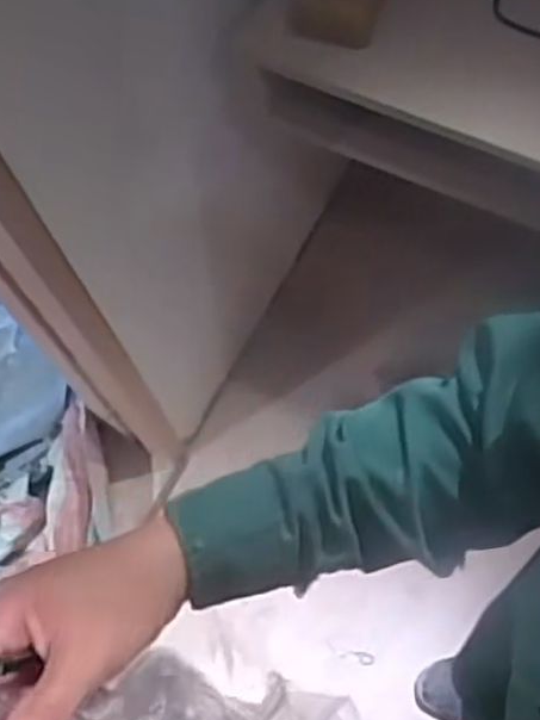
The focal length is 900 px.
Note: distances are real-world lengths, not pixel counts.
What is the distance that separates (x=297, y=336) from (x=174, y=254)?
0.256 m

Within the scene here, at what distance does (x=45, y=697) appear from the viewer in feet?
1.317

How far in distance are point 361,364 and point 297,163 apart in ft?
1.218

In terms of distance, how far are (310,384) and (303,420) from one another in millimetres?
68

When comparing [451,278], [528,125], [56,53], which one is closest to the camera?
[528,125]

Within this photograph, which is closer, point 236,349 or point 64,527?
point 64,527

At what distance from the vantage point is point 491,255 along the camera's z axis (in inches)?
59.11

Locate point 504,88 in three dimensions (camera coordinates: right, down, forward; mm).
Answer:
(242, -277, 913)

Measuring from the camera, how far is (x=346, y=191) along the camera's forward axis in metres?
1.504

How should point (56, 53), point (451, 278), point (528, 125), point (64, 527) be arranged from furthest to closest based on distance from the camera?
point (451, 278), point (64, 527), point (56, 53), point (528, 125)

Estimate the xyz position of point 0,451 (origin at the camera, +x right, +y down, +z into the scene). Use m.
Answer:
(-0.426, 0.147, 1.462)

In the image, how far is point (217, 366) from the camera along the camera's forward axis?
5.118 feet

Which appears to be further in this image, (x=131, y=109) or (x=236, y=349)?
(x=236, y=349)

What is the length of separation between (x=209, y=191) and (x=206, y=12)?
337 mm

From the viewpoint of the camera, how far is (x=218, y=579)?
1.518 ft

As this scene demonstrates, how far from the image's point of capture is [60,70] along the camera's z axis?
46.44 inches

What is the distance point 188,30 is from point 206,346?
55.6cm

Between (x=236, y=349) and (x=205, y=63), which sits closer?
(x=205, y=63)

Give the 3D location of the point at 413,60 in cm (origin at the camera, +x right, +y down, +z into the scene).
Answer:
(14.9, -30.9, 93.0)

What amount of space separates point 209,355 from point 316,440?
108.2cm

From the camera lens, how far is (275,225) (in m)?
1.529

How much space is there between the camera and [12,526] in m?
1.424

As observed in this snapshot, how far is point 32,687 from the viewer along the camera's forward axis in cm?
41.6
